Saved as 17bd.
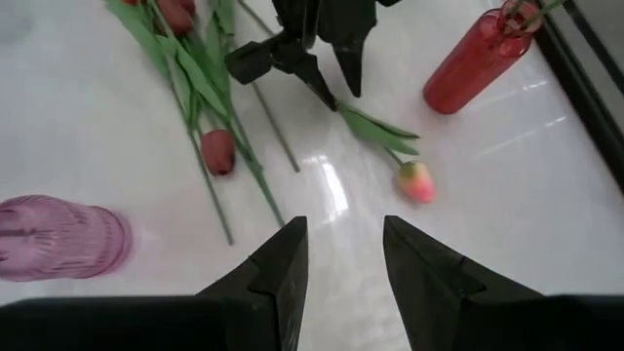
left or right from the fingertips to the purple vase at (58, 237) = left
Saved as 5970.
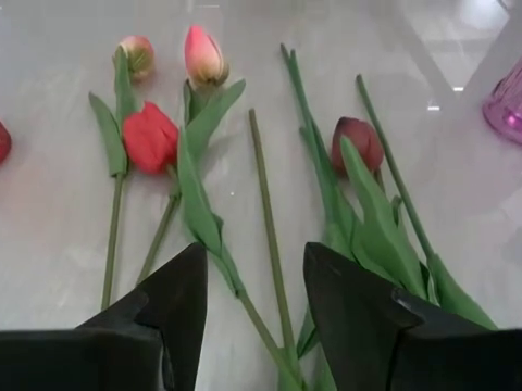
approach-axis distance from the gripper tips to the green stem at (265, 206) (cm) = 11.7
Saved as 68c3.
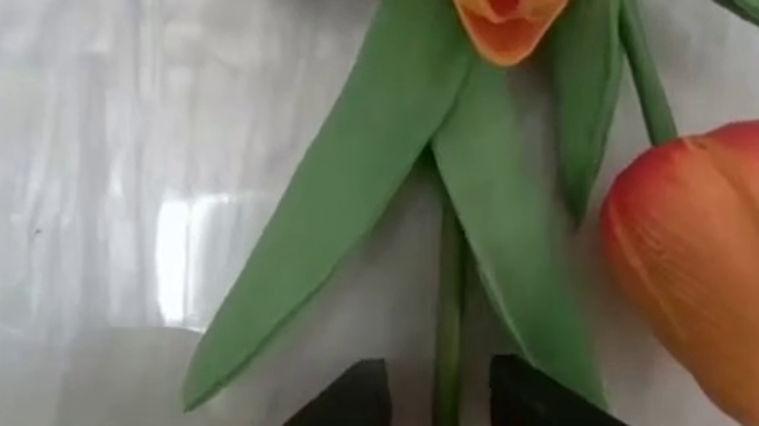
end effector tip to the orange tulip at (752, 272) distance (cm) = 5.2
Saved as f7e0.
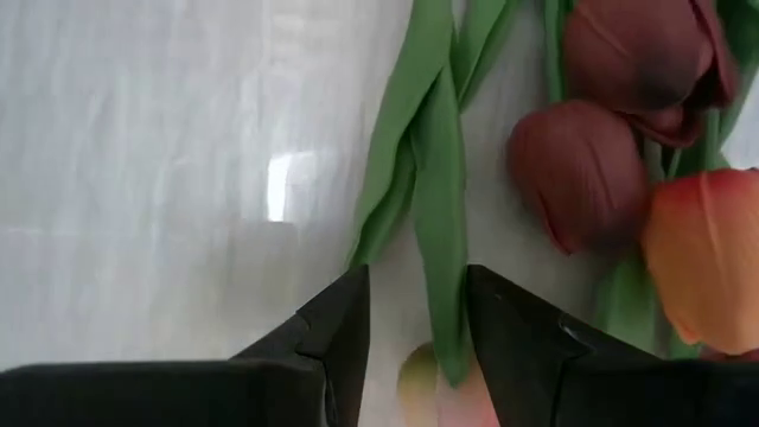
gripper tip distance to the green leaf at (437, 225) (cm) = 1.9
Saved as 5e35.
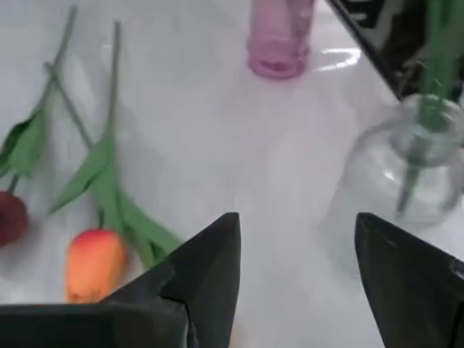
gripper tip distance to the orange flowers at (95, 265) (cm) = 16.3
